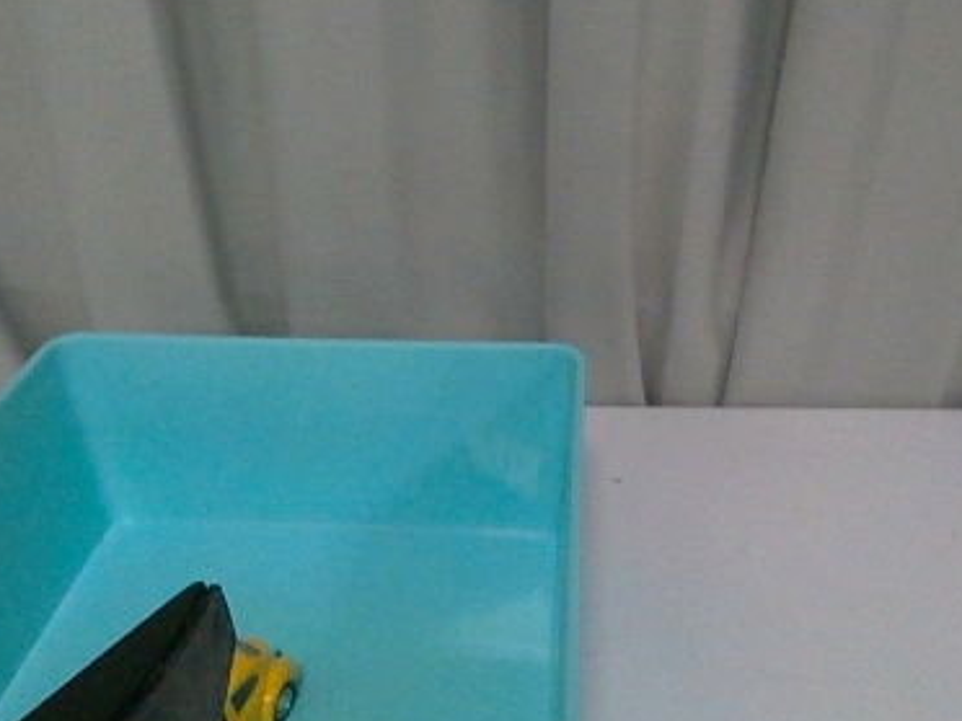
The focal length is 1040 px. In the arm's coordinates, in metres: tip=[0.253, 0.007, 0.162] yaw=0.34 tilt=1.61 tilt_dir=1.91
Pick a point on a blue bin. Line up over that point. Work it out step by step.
Blue bin: pixel (484, 515)
Where the gripper would land: below the image
Error right in the image ≈ -0.028 m
Error up in the image ≈ 0.319 m
Image right, in the arm's axes = (cos(yaw), sin(yaw)) = (cos(0.34), sin(0.34)) = (0.943, 0.333)
Image up, in the arm's axes = (-sin(yaw), cos(yaw)) = (-0.333, 0.943)
Move = error right × image right + error up × image up = -0.028 × (0.943, 0.333) + 0.319 × (-0.333, 0.943) = (-0.133, 0.291) m
New position = tip + move = (0.253, 0.007) + (-0.133, 0.291) = (0.120, 0.298) m
Length of the move = √((-0.133)² + 0.291²) = 0.320 m
Lined up to begin with (within 0.02 m)? 0.320 ≥ 0.02, so no
